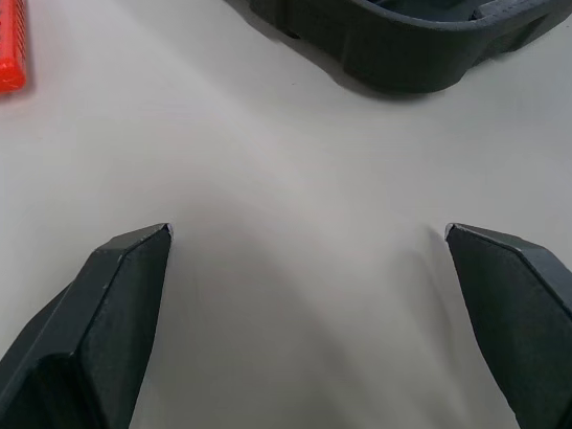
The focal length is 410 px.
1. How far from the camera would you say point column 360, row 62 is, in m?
About 0.129 m.
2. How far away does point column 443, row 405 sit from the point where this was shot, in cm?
About 8.8 cm.
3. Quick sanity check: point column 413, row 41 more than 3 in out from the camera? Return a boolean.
True
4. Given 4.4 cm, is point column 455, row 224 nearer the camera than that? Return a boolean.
False
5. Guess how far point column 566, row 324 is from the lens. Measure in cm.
About 6.4 cm.
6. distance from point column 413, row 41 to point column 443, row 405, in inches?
About 3.7 in.
